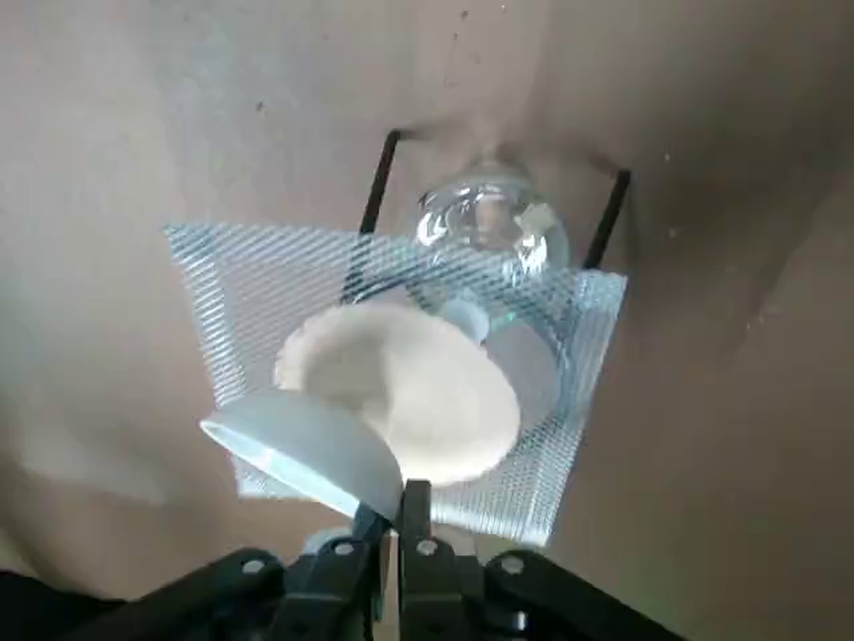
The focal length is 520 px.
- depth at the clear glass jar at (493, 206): 21.8 cm
